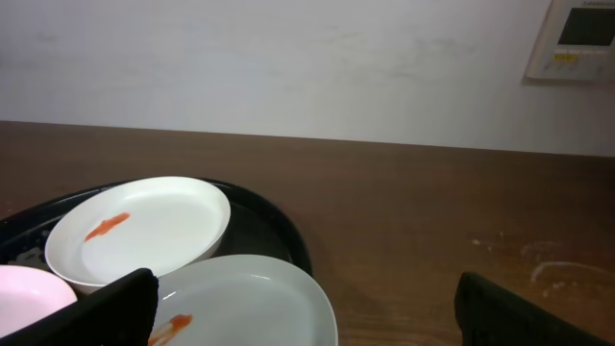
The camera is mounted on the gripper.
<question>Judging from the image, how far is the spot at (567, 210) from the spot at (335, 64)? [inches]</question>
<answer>Approximately 16.5 in</answer>
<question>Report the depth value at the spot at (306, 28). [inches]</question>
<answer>Approximately 21.2 in</answer>
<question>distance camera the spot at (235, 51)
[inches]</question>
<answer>Approximately 22.1 in</answer>
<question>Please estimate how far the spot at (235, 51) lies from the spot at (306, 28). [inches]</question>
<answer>Approximately 5.2 in</answer>
